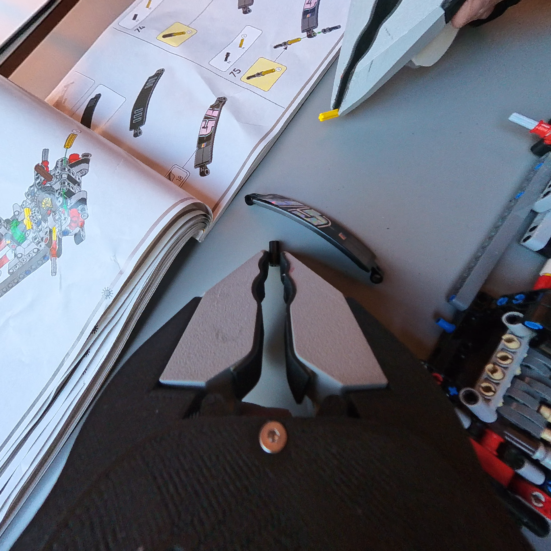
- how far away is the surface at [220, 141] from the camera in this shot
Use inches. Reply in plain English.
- In camera coordinates, the surface at [220, 141] has a depth of 6.8 in.
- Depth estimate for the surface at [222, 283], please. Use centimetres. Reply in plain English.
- The range from the camera to the surface at [222, 283] is 10.3 cm.
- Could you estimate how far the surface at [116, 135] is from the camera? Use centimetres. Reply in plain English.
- The surface at [116, 135] lies at roughly 18.2 cm from the camera.
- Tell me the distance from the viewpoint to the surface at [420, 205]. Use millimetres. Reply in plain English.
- In this image, the depth of the surface at [420, 205] is roughly 155 mm.
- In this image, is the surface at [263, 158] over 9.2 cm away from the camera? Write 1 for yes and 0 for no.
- 1
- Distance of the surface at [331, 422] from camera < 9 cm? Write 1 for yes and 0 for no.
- 1
